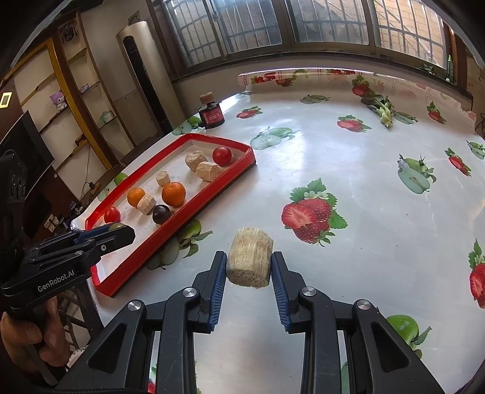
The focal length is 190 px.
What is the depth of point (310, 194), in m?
0.221
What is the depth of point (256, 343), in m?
0.128
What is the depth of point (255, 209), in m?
0.226
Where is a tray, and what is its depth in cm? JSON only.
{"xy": [194, 212], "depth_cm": 23.2}
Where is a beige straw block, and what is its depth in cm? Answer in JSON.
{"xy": [249, 261], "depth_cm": 10.9}
